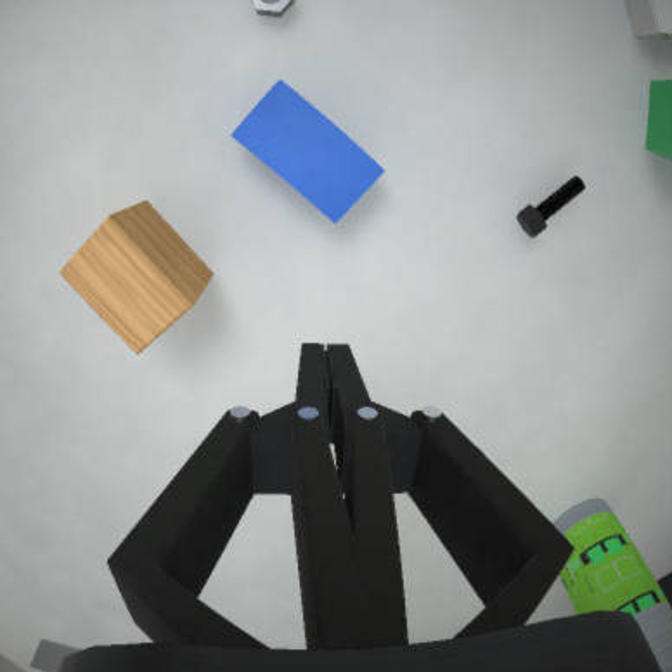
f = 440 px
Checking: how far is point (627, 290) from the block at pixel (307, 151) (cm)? About 18.2 centimetres.
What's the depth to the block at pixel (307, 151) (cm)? 14.8 centimetres or so.
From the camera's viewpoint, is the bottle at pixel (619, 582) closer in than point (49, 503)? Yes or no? Yes.
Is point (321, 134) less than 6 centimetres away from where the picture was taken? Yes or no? No.
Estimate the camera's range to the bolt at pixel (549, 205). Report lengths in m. I'd estimate 0.173 metres.
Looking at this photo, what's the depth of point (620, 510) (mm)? Maybe 282 millimetres.
